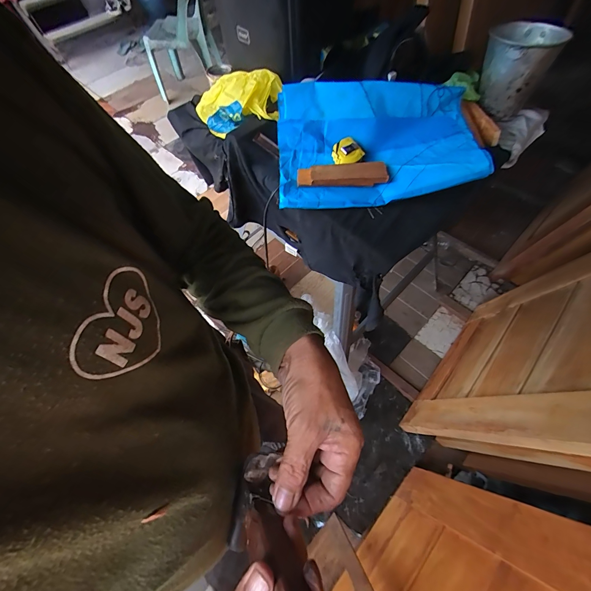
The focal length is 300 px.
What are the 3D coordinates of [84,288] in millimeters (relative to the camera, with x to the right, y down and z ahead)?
(-118, -4, 168)

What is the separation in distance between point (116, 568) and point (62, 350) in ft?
0.482

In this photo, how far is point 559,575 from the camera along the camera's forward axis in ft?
1.661

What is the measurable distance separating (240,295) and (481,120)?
70.9 centimetres

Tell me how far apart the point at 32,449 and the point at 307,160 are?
2.158ft

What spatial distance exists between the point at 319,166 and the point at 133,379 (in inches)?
22.01

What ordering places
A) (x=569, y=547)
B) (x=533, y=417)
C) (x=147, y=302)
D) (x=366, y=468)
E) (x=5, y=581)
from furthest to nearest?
1. (x=366, y=468)
2. (x=533, y=417)
3. (x=569, y=547)
4. (x=147, y=302)
5. (x=5, y=581)

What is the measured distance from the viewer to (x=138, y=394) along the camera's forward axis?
204mm

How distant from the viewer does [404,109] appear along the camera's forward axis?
2.162ft

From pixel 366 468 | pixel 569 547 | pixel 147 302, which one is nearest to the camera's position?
pixel 147 302

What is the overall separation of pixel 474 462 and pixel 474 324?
21.62 inches

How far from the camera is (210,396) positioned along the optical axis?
279 millimetres

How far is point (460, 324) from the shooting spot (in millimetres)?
1408

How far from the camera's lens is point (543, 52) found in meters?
0.587

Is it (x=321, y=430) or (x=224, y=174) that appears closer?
(x=321, y=430)

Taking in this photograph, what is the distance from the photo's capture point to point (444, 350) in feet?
4.471

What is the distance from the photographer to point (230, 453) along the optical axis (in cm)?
27.8

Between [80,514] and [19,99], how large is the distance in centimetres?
22.0

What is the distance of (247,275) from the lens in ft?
1.047

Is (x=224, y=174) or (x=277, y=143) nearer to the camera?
(x=277, y=143)

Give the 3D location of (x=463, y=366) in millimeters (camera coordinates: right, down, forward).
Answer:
(632, 267, 1133)

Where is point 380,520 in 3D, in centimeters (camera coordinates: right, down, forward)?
(28.9, 77.0, 102.7)
